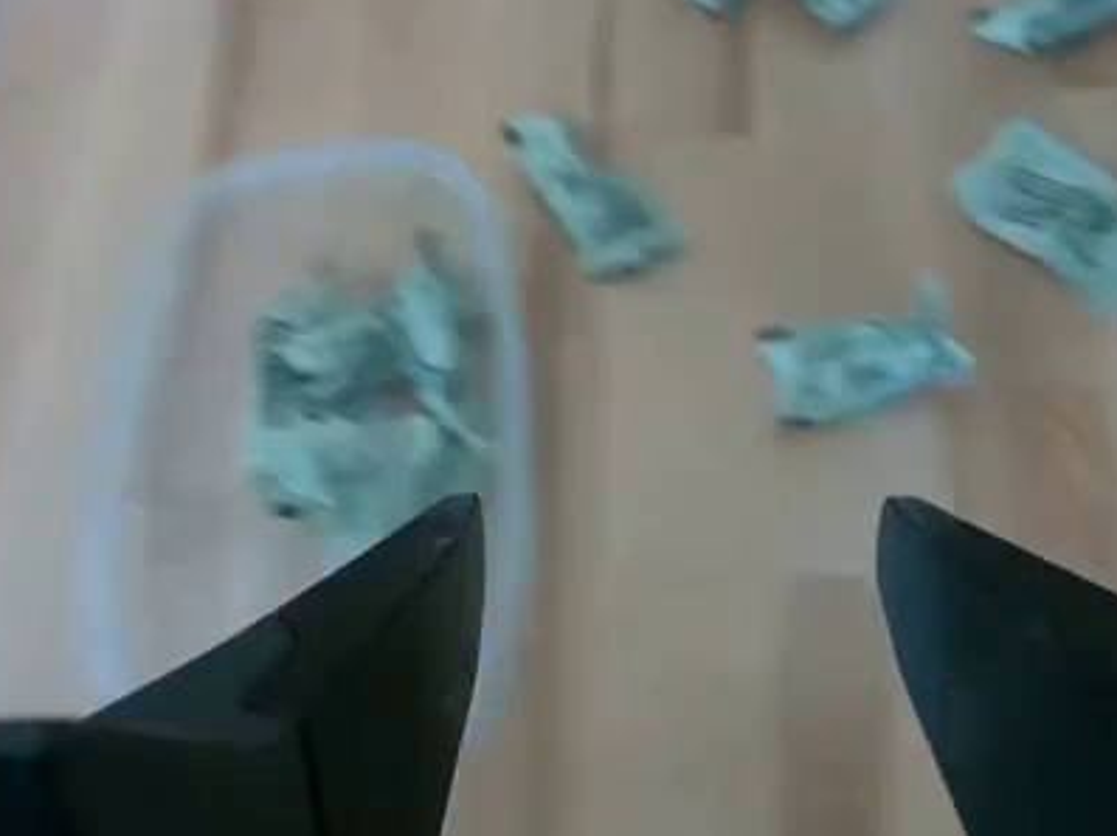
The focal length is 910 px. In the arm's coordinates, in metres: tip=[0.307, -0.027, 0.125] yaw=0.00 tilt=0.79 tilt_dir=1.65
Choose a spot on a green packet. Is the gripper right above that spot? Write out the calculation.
Green packet: pixel (1039, 198)
Where the gripper would land: (688, 671)
Offset right in the picture ≈ 0.100 m
Offset up in the picture ≈ 0.119 m
Picture right, in the arm's axes = (cos(yaw), sin(yaw)) = (cos(0.00), sin(0.00)) = (1.000, 0.000)
Picture up, in the arm's axes = (-sin(yaw), cos(yaw)) = (0.000, 1.000)
Move = offset right · picture right + offset up · picture up = 0.100 · (1.000, 0.000) + 0.119 · (0.000, 1.000) = (0.100, 0.119) m
Target = tip + move = (0.307, -0.027) + (0.100, 0.119) = (0.407, 0.092) m
Length of the move = √(0.100² + 0.119²) = 0.155 m
Lined up (within 0.02 m)? 0.155 ≥ 0.02, so no
